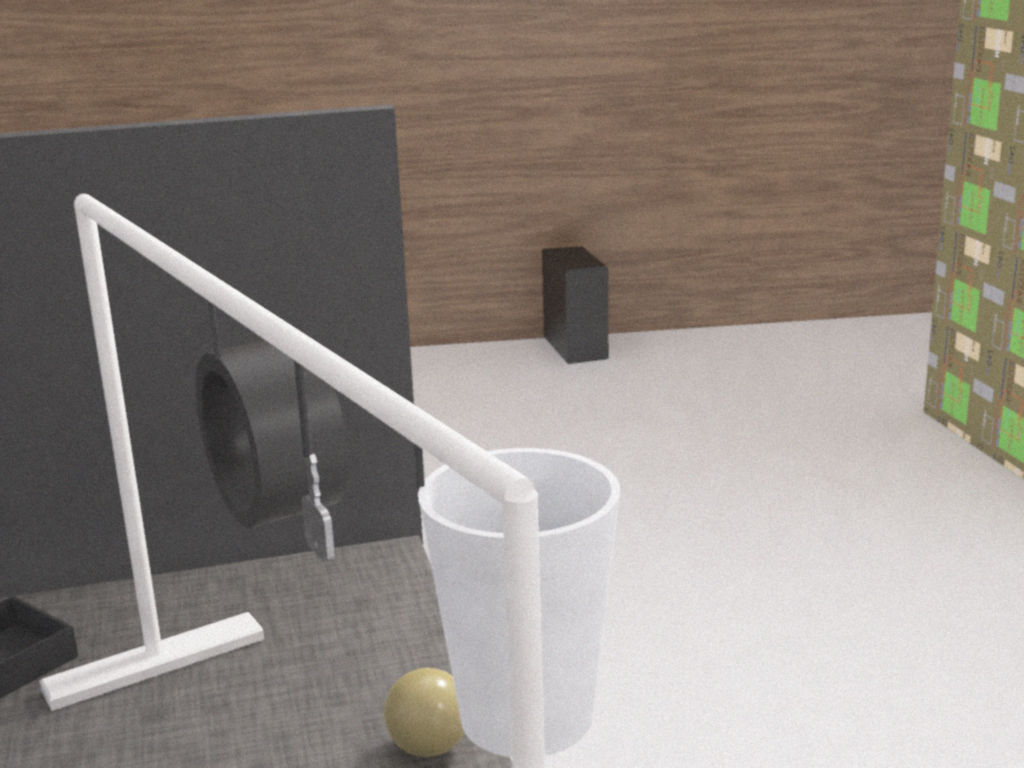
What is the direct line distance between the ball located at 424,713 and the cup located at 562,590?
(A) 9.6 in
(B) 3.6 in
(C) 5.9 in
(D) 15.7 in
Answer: (D)
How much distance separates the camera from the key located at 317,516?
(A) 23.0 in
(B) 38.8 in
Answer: (A)
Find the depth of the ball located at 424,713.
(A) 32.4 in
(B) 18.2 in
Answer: (A)
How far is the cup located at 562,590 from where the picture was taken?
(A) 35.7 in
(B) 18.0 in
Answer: (B)
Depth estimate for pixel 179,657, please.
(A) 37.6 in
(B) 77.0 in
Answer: (A)
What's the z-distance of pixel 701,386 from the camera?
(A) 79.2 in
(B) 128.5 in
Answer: (B)
